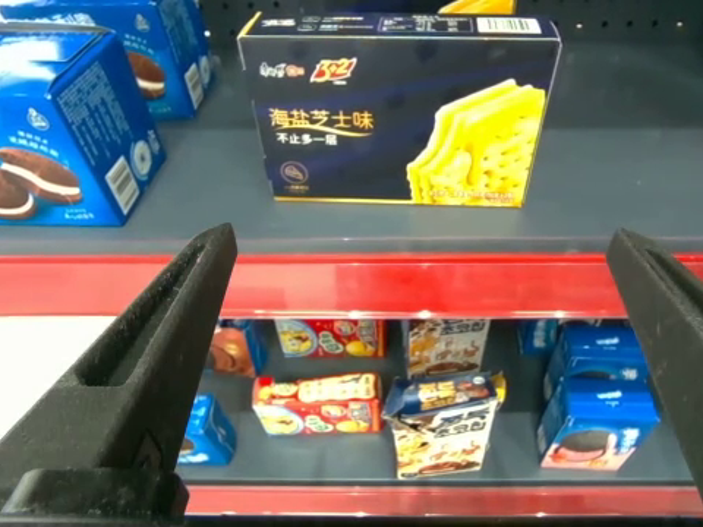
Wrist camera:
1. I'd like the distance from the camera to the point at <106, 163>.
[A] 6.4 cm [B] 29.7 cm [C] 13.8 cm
[B]
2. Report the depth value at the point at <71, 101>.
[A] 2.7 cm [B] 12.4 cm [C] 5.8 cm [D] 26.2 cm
[D]
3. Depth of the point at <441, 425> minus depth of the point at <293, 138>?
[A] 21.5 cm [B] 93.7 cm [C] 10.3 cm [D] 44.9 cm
[A]
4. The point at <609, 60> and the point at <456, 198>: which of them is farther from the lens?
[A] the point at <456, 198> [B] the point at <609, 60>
[B]
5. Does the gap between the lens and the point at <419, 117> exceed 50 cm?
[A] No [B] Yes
[A]
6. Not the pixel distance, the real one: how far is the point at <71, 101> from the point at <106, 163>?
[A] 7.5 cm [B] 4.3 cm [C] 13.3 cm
[B]
